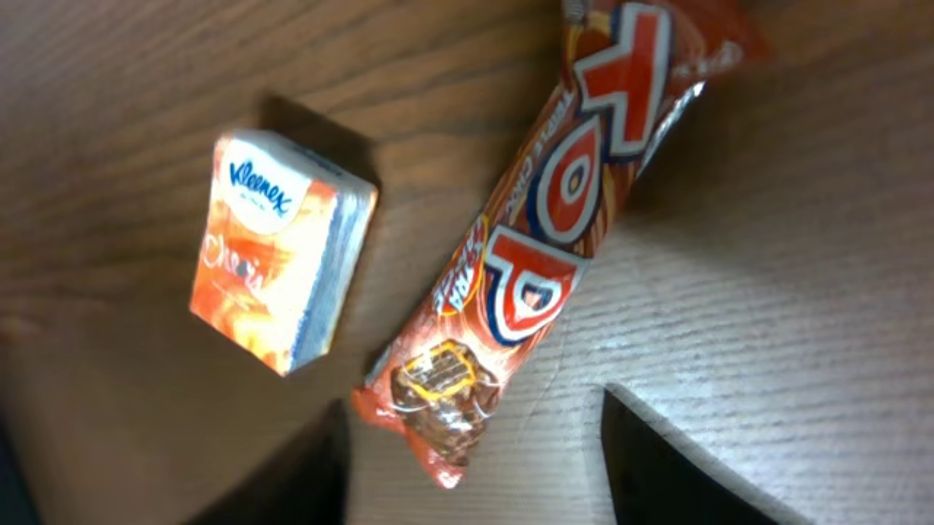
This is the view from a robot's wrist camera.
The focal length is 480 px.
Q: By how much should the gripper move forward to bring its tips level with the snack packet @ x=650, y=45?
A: 4 cm
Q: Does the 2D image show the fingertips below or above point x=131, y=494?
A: above
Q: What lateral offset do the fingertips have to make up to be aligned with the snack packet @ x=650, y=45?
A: right by 4 cm
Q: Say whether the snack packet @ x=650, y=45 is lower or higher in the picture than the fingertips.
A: higher
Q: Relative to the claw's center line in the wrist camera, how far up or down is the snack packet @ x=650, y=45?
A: up by 7 cm
